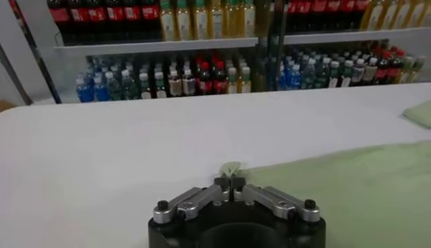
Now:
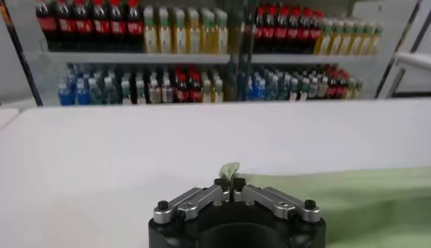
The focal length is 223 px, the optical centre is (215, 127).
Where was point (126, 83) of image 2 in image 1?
[145, 75]
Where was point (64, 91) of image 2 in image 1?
[83, 87]
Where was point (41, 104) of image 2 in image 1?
[60, 102]
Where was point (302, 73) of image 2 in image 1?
[343, 54]
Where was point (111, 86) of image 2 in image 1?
[129, 79]
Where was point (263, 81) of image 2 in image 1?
[297, 65]
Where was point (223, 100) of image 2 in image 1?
[251, 89]
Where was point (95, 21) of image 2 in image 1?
[108, 9]
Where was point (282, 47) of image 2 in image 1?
[320, 24]
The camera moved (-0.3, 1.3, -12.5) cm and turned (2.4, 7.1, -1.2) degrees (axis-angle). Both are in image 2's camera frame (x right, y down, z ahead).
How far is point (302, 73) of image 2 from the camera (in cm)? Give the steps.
Same point in image 1: (343, 54)
Lens distortion: small
Without the rotation = (343, 54) rotated by (-2.4, -7.1, 1.2) degrees = (309, 70)
Shift in x = 309 - 302 = 7 px, too small to triangulate
Estimated depth ≈ 147.9 cm
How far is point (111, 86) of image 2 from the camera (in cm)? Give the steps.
Same point in image 1: (129, 79)
Lens distortion: small
Without the rotation = (129, 79) rotated by (-2.4, -7.1, 1.2) degrees = (97, 84)
Shift in x = 97 - 111 = -14 px
Pixels from centre = 97 - 215 = -118 px
Depth = (focal length * move right - pixels from centre * move ahead) / shift = (223 * (-0.3) - (-118) * (-12.5)) / (-14) = (-66.9 - 1475) / (-14) = -1541.9 / (-14) = 110.1 cm
